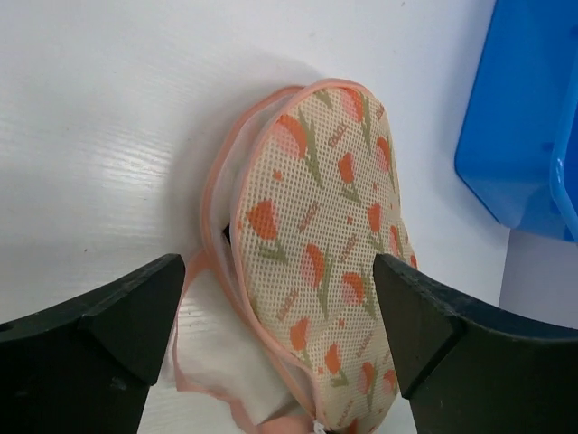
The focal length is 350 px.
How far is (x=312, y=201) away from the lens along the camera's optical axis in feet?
0.745

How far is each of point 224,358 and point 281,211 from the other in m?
0.120

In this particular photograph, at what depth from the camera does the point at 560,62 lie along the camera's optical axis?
384 millimetres

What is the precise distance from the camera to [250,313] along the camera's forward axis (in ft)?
0.666

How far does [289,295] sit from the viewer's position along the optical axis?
221 millimetres

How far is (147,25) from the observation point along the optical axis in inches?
7.72

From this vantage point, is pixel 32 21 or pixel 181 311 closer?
pixel 32 21

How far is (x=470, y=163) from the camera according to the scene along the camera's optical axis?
44.0cm

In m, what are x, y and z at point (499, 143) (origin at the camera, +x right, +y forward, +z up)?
(0.246, 0.413, 0.093)

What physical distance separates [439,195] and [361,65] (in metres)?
0.205

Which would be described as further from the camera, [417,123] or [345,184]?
[417,123]

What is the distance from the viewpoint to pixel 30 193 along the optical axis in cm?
16.8

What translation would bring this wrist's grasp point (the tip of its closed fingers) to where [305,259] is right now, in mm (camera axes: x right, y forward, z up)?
(15, 78, -8)

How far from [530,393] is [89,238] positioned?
0.197 m

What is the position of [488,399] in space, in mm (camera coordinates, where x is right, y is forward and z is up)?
(38, 67, -34)

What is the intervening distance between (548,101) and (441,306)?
40.9 cm

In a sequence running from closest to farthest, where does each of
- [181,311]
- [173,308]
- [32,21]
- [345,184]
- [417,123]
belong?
[173,308]
[32,21]
[181,311]
[345,184]
[417,123]

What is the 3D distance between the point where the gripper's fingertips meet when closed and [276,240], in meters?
0.061

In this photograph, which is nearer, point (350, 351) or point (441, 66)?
point (350, 351)

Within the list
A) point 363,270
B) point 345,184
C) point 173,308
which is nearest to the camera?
point 173,308

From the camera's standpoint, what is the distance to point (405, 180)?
38.7cm

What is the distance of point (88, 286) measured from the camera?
0.189 m

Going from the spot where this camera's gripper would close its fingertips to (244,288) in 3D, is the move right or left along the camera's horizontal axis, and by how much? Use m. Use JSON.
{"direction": "left", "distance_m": 0.021}

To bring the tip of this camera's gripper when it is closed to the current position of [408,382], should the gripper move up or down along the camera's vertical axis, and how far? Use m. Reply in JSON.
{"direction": "down", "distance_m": 0.033}

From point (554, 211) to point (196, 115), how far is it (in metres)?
0.442

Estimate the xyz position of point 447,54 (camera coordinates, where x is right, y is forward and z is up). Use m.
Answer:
(0.189, 0.424, 0.203)

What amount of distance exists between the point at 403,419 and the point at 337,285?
30.2 centimetres
